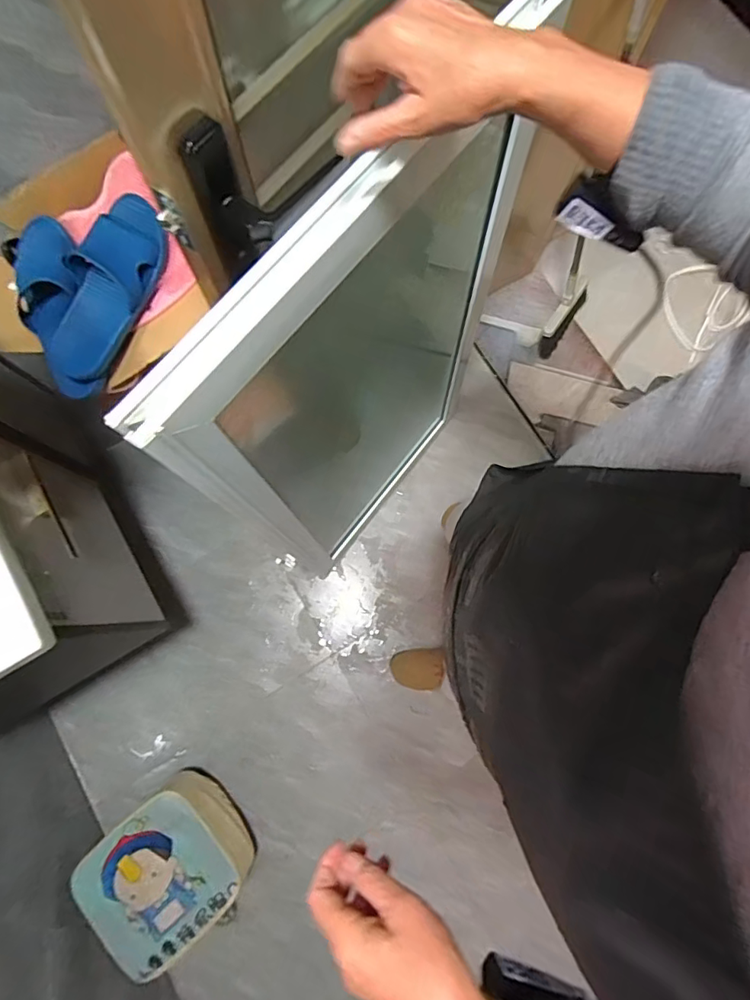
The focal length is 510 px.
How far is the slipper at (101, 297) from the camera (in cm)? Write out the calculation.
Opposite edges: (148, 203), (53, 378)
Real size parallel to the image plane: about 28.5 cm
Size in the image = sqrt((148 - 53)^2 + (378 - 203)^2) = 199 px
Distance from the camera = focal length * real size / size in the image = 510 * 28.5 / 199 = 73.0 cm
